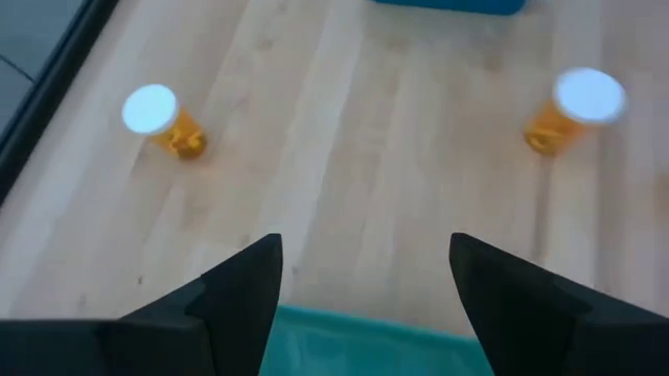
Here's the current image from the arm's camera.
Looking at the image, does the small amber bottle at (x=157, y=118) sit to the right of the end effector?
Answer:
nope
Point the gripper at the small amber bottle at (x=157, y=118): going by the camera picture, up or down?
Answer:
up
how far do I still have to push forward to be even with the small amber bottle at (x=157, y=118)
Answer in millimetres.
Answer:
173
